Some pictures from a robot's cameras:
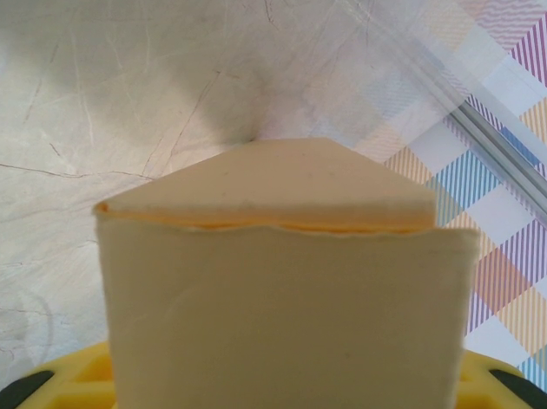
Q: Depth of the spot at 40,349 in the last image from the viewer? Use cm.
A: Depth: 25.3 centimeters.
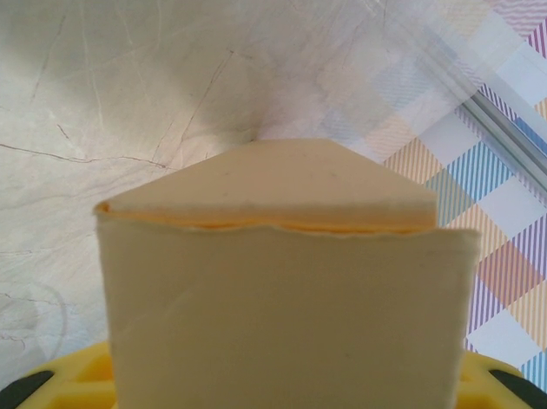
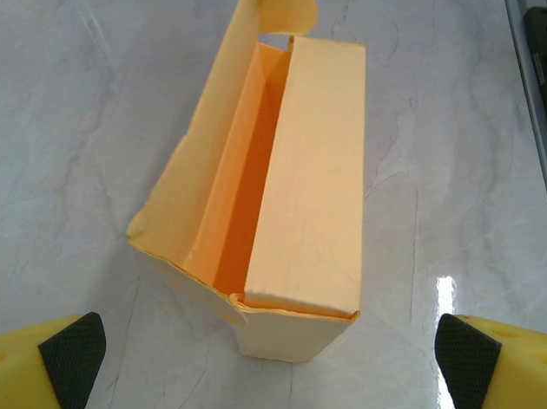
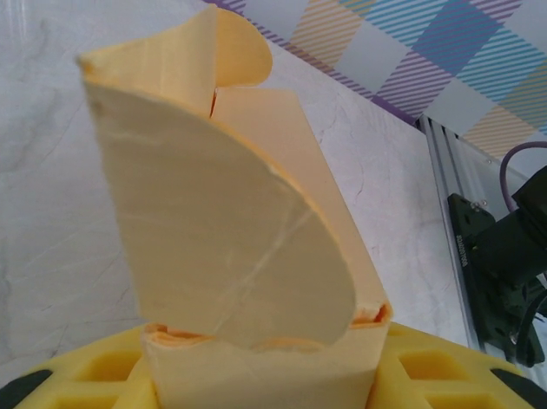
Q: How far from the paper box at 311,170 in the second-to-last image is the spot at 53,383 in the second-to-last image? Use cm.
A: Just about 10.5 centimeters.
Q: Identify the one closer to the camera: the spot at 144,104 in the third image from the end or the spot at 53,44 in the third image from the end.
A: Going with the spot at 53,44 in the third image from the end.
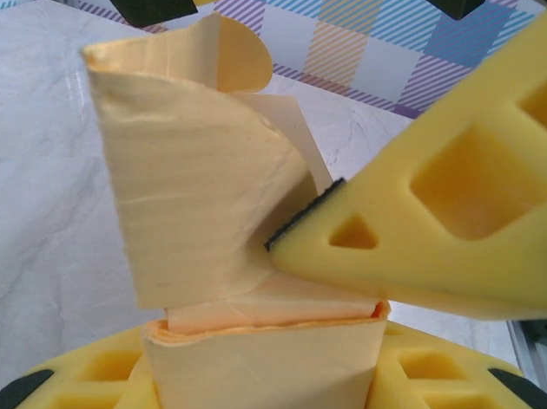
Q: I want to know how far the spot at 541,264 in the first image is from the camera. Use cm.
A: Estimated at 63.1 centimeters.
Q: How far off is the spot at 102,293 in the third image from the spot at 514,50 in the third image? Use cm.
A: approx 42.7 centimeters
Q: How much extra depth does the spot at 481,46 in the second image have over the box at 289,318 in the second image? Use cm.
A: Around 28.0 centimeters deeper.
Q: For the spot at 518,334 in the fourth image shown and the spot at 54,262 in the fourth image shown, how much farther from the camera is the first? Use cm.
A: The spot at 518,334 in the fourth image shown is 13.5 centimeters farther back.
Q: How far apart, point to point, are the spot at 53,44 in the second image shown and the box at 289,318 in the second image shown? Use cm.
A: Estimated: 7.4 centimeters.
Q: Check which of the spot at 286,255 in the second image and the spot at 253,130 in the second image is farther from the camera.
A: The spot at 253,130 in the second image, I'd say.
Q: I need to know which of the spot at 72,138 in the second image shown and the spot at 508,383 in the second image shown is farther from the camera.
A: the spot at 72,138 in the second image shown
